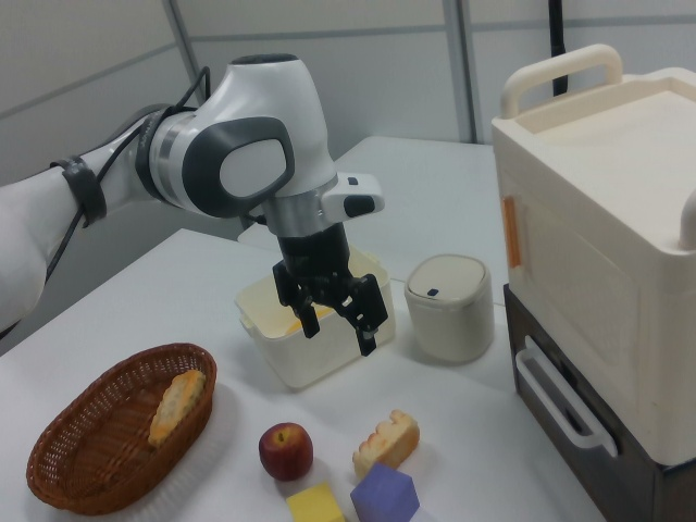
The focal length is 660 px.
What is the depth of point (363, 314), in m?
0.726
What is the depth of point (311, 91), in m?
0.644
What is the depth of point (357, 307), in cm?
75.0
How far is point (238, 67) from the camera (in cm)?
61.8
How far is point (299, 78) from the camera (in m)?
0.630
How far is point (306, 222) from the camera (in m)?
0.680
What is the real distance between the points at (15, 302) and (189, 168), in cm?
17.9
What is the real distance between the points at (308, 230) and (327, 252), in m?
0.039
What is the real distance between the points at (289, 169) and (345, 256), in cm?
13.7
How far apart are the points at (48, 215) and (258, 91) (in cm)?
21.9
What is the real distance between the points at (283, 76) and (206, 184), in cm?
12.8
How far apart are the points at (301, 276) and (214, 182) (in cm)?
17.7
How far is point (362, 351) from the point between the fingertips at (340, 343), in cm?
4.7
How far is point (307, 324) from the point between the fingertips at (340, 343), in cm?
4.9
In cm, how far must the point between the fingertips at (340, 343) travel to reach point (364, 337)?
5.8
